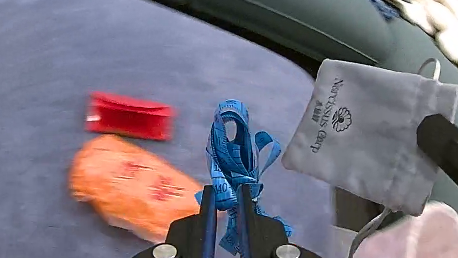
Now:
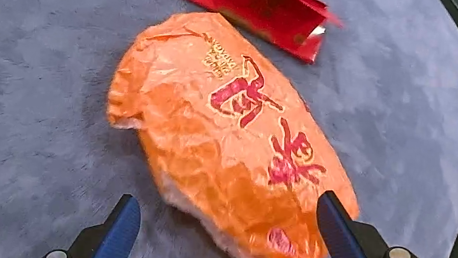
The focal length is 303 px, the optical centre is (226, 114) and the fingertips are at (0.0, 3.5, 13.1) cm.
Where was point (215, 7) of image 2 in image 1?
[106, 131]
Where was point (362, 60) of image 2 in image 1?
[202, 123]
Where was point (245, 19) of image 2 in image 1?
[124, 131]
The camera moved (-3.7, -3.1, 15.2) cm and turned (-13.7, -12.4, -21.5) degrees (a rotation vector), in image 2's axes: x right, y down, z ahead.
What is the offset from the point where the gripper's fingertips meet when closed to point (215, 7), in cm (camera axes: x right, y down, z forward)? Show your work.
Same point in image 1: (106, 131)
Lens distortion: too large to triangulate
Estimated depth: about 16.4 cm
Right of the camera: about -0.6 cm
Down from the camera: about -6.1 cm
Offset = (right, down, depth) - fingertips = (-0.6, -6.1, 16.4) - (0.0, 3.5, 13.1) = (-0.6, -9.6, 3.3) cm
If I closed now, would that point be between the fingertips? no
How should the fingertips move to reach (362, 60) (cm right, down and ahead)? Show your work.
Same point in image 1: (202, 123)
Lens distortion: too large to triangulate
Estimated depth: about 20.1 cm
Right of the camera: about 9.8 cm
Down from the camera: about -4.0 cm
Offset = (right, down, depth) - fingertips = (9.8, -4.0, 20.1) - (0.0, 3.5, 13.1) = (9.8, -7.5, 7.0) cm
If I closed now, would that point be between the fingertips? no
